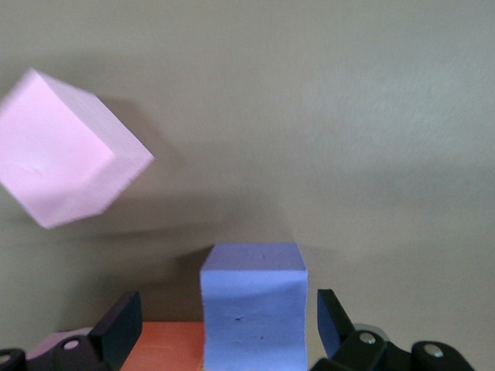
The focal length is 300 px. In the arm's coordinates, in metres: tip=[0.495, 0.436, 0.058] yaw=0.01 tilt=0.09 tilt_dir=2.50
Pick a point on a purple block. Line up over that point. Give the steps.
Purple block: at (253, 282)
Spot straight below the gripper: (229, 295)
Gap right in the picture: about 0.013 m
Gap up in the picture: about 0.008 m
Picture right, in the arm's axes = (cos(yaw), sin(yaw)) = (cos(0.01), sin(0.01)) = (1.000, 0.010)
Picture up, in the arm's axes = (-sin(yaw), cos(yaw)) = (-0.010, 1.000)
Move = gap right * picture right + gap up * picture up = 0.013 * (1.000, 0.010) + 0.008 * (-0.010, 1.000) = (0.013, 0.008) m
New position = tip + move = (0.495, 0.436) + (0.013, 0.008) = (0.508, 0.444) m
Distance to move = sqrt(0.013^2 + 0.008^2) = 0.015 m
Lined up before the move (within 0.02 m)? 0.015 < 0.02, so yes
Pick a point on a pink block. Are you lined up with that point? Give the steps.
Pink block: at (69, 156)
Spot straight below the gripper: (229, 295)
Gap right in the picture: about -0.085 m
Gap up in the picture: about 0.077 m
Picture right, in the arm's axes = (cos(yaw), sin(yaw)) = (cos(0.01), sin(0.01)) = (1.000, 0.010)
Picture up, in the arm's axes = (-sin(yaw), cos(yaw)) = (-0.010, 1.000)
Move = gap right * picture right + gap up * picture up = -0.085 * (1.000, 0.010) + 0.077 * (-0.010, 1.000) = (-0.086, 0.076) m
New position = tip + move = (0.495, 0.436) + (-0.086, 0.076) = (0.409, 0.512) m
Distance to move = sqrt((-0.086)^2 + 0.076^2) = 0.115 m
Lined up (within 0.02 m)? 0.115 >= 0.02, so no
